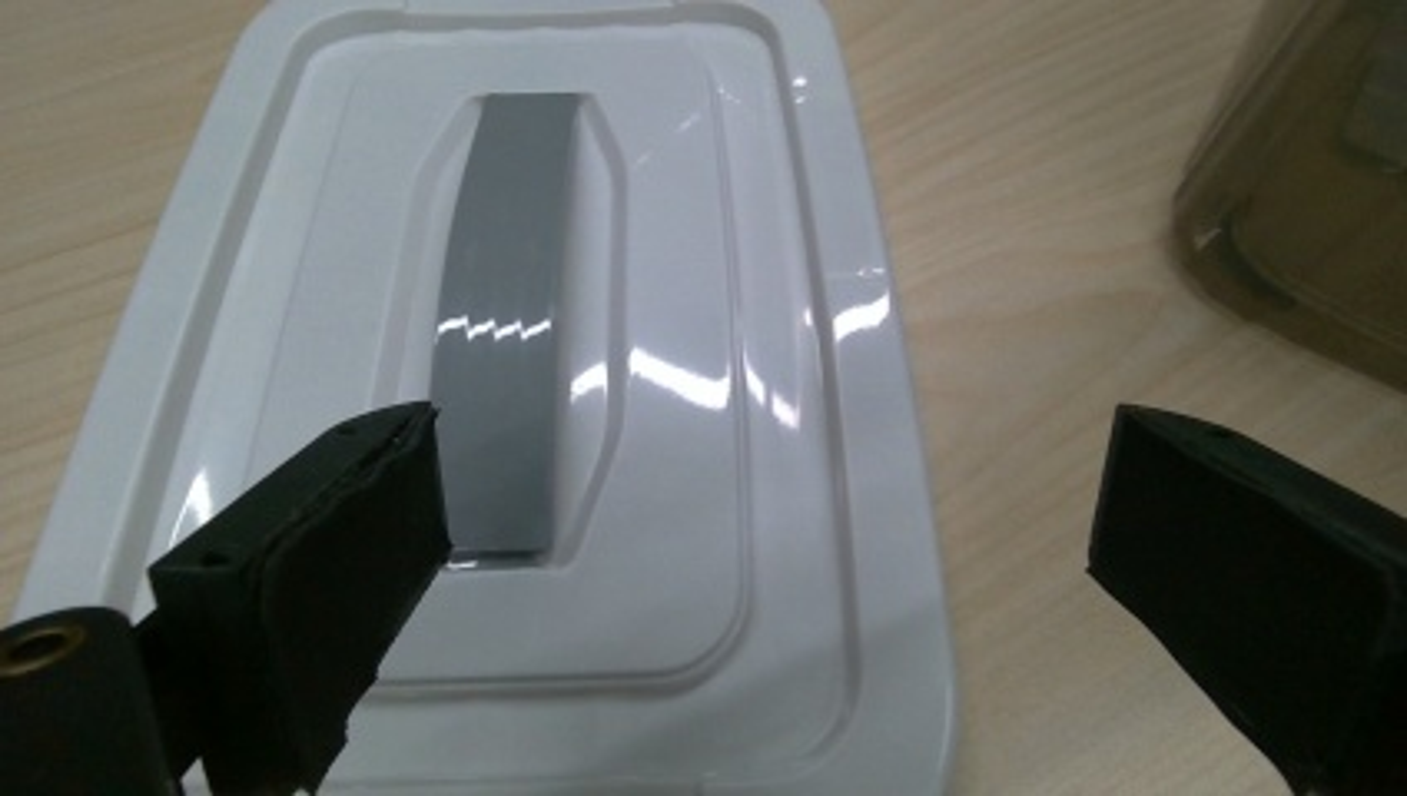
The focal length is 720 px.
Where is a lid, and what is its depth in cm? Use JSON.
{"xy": [685, 645], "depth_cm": 14.0}
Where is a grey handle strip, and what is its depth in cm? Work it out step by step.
Position in the image: (496, 389)
Edges: (439, 322), (555, 329)
Size in the image = sqrt((555 - 439)**2 + (329 - 322)**2) = 116 px
Real size ~ 2.5 cm
Depth = focal length * real size / size in the image = 720 * 2.5 / 116 = 15.5 cm
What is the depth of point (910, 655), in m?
0.139
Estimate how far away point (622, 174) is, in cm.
18.4
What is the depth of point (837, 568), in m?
0.146
